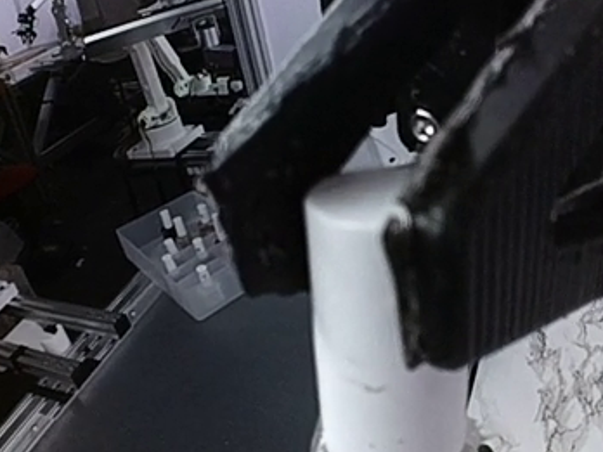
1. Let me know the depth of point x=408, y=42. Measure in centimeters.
It's 6.7cm away.
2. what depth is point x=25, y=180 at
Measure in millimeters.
Somewhere near 2866mm.
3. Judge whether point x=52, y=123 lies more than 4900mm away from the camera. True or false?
false
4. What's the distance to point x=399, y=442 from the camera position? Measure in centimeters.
Maybe 6.2cm.
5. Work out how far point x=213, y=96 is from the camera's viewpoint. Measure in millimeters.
About 1350mm from the camera.
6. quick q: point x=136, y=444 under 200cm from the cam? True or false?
true
